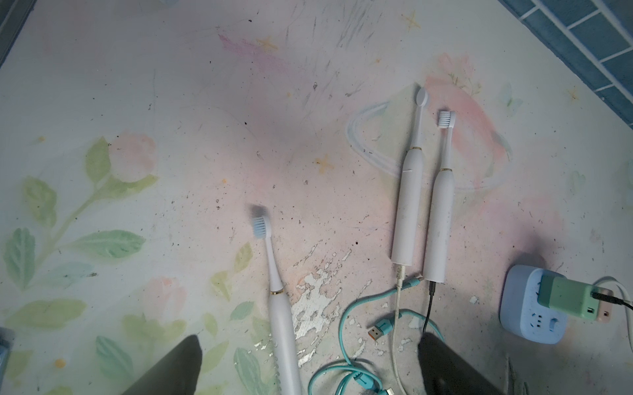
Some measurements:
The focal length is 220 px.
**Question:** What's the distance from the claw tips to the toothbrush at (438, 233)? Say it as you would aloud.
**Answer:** Twenty-five centimetres.

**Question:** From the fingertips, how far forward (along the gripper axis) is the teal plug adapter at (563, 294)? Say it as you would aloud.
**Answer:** Fifteen centimetres.

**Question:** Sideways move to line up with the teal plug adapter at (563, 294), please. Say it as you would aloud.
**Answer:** Thirty-three centimetres right.

